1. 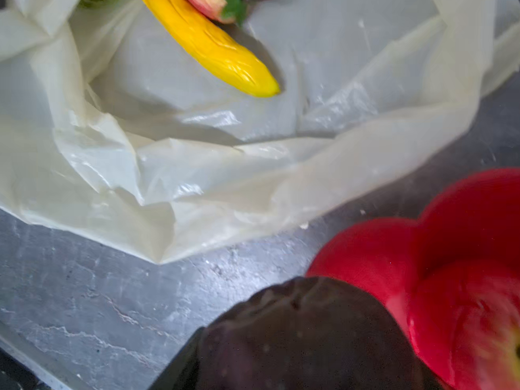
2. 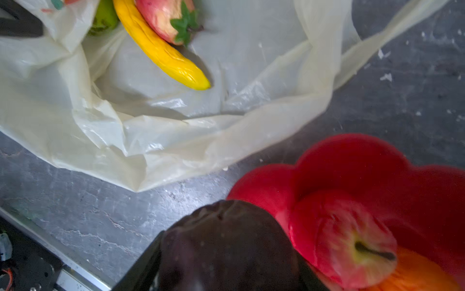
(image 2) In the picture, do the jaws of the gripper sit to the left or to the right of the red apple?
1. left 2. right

1.

